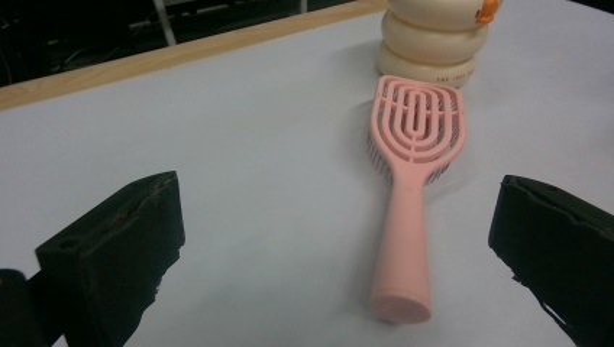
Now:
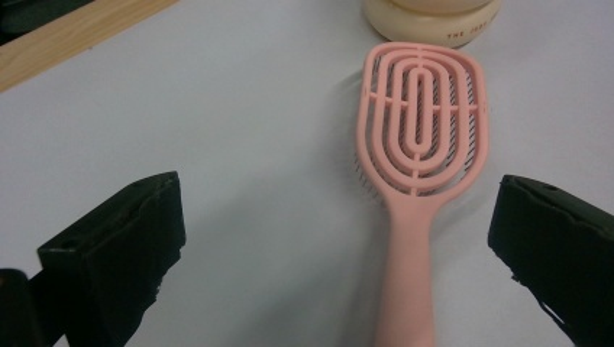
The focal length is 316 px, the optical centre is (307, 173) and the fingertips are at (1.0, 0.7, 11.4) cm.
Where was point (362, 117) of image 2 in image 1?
[375, 109]
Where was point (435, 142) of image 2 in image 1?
[427, 130]
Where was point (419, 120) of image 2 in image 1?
[416, 117]
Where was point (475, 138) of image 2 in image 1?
[456, 130]
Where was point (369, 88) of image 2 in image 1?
[381, 95]
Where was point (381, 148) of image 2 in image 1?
[388, 130]
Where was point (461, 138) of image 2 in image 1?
[446, 129]
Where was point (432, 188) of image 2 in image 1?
[424, 158]
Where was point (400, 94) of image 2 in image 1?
[402, 102]
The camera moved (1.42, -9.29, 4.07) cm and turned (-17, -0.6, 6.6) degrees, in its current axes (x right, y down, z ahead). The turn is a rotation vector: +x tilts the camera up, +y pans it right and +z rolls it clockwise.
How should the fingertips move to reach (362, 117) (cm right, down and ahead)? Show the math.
In image 1: (375, 109)
Lens distortion: small
Corrected for the turn = (375, 109) rotated by (17, 0.6, -6.6) degrees = (372, -7)
Disparity in y = -7 - 117 = -124 px
Pixels from centre = -7 - 173 = -180 px
Depth = (focal length × move down - pixels from centre × move ahead) / disparity = (316 × (-9.29) - (-180) × 4.07) / (-124) = (-2935.64 - (-732.6)) / (-124) = -2203.04 / (-124) = 17.8 cm
Right of the camera = (x - centre x) × depth / focal length = (362 - 307) × 17.8 / 316 = 3.1 cm
Down from the camera = (y - centre y) × depth / focal length = (117 - 173) × 17.8 / 316 = -3.2 cm
From the fingertips = (right, down, depth) - fingertips = (3.1, -3.2, 17.8) - (1.0, 0.7, 11.4) = (2.1, -3.9, 6.4) cm
Between the fingers? no
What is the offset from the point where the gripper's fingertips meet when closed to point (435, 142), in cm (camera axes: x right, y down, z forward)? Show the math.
In image 1: (427, 130)
Lens distortion: small
Corrected for the turn = (427, 130) rotated by (17, 0.6, -6.6) degrees = (431, 11)
Disparity in y = 11 - 142 = -131 px
Pixels from centre = 11 - 173 = -162 px
Depth = (focal length × move down - pixels from centre × move ahead) / disparity = (316 × (-9.29) - (-162) × 4.07) / (-131) = (-2935.64 - (-659.34)) / (-131) = -2276.3 / (-131) = 17.4 cm
Right of the camera = (x - centre x) × depth / focal length = (435 - 307) × 17.4 / 316 = 7.0 cm
Down from the camera = (y - centre y) × depth / focal length = (142 - 173) × 17.4 / 316 = -1.7 cm
From the fingertips = (right, down, depth) - fingertips = (7.0, -1.7, 17.4) - (1.0, 0.7, 11.4) = (6.0, -2.4, 6.0) cm
Between the fingers? no
